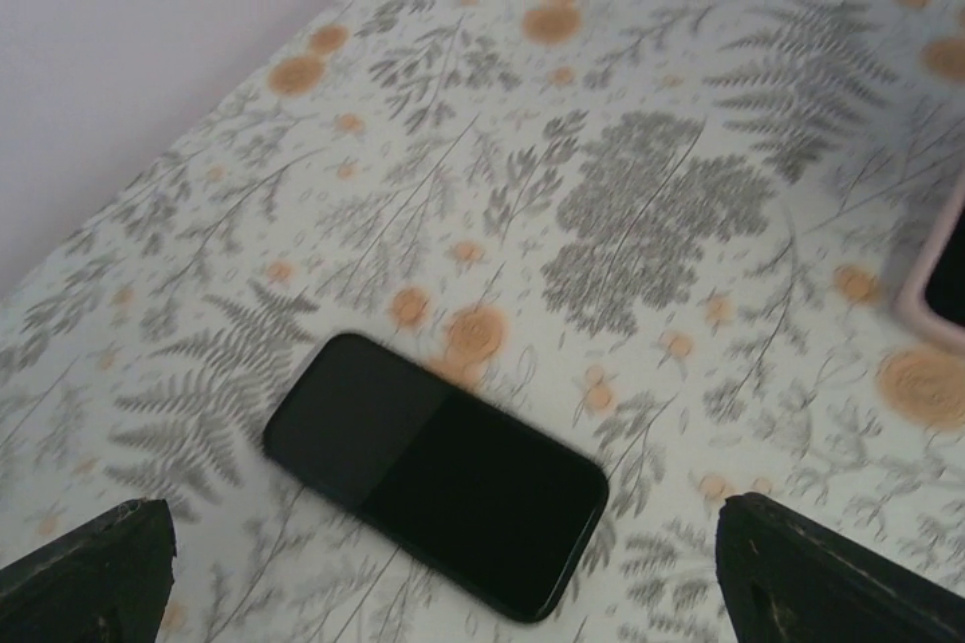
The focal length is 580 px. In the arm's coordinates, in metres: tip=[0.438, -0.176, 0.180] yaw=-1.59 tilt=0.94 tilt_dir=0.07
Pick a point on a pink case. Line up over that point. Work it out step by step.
Pink case: pixel (948, 334)
Where the gripper would land: (496, 592)
Error right in the image ~ 0.211 m
Error up in the image ~ 0.103 m
Image right, in the arm's axes = (cos(yaw), sin(yaw)) = (cos(-1.59), sin(-1.59)) = (-0.019, -1.000)
Image up, in the arm's axes = (-sin(yaw), cos(yaw)) = (1.000, -0.019)
Move = error right * image right + error up * image up = 0.211 * (-0.019, -1.000) + 0.103 * (1.000, -0.019) = (0.099, -0.213) m
Goal = tip + move = (0.438, -0.176) + (0.099, -0.213) = (0.537, -0.389) m
Distance to move = sqrt(0.099**2 + (-0.213)**2) = 0.235 m
Lined up before moving (within 0.02 m)? 0.235 >= 0.02, so no
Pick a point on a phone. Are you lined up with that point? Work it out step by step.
Phone: pixel (451, 476)
Where the gripper would land: (496, 592)
Error right in the image ~ -0.018 m
Error up in the image ~ 0.048 m
Image right, in the arm's axes = (cos(yaw), sin(yaw)) = (cos(-1.59), sin(-1.59)) = (-0.019, -1.000)
Image up, in the arm's axes = (-sin(yaw), cos(yaw)) = (1.000, -0.019)
Move = error right * image right + error up * image up = -0.018 * (-0.019, -1.000) + 0.048 * (1.000, -0.019) = (0.048, 0.017) m
Goal = tip + move = (0.438, -0.176) + (0.048, 0.017) = (0.486, -0.159) m
Distance to move = sqrt(0.048**2 + 0.017**2) = 0.051 m
Lined up (within 0.02 m)? 0.051 >= 0.02, so no
